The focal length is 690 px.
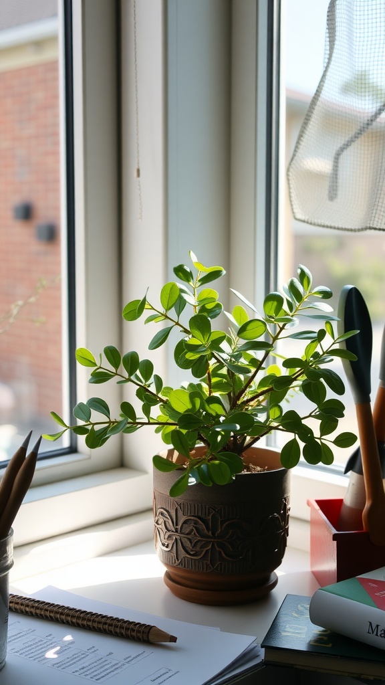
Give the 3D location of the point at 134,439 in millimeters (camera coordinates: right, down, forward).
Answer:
(-101, 166, 1189)

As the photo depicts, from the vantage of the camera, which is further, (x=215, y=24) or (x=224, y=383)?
(x=215, y=24)

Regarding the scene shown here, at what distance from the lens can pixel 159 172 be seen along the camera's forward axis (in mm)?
1095

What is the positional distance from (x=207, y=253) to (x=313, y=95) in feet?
1.09

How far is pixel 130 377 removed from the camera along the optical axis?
0.82 meters

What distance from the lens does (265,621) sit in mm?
823

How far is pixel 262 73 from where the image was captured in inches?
45.8

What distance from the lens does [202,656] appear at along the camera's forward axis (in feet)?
2.31

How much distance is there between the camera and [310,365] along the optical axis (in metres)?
0.81

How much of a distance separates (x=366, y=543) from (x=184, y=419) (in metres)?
0.28

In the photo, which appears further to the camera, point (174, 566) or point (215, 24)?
point (215, 24)

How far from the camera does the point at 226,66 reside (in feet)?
3.89

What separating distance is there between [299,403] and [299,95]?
529mm

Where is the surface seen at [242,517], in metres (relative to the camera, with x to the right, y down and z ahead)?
(0.06, 0.21, 0.82)

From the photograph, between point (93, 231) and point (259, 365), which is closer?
point (259, 365)

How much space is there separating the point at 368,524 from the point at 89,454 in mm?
509

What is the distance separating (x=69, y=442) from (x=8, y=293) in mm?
269

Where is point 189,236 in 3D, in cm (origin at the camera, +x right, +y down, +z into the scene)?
(0, -18, 114)

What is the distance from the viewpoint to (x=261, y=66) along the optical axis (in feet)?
3.81

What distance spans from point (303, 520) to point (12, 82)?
0.84 m

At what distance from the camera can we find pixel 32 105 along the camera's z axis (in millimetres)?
1128
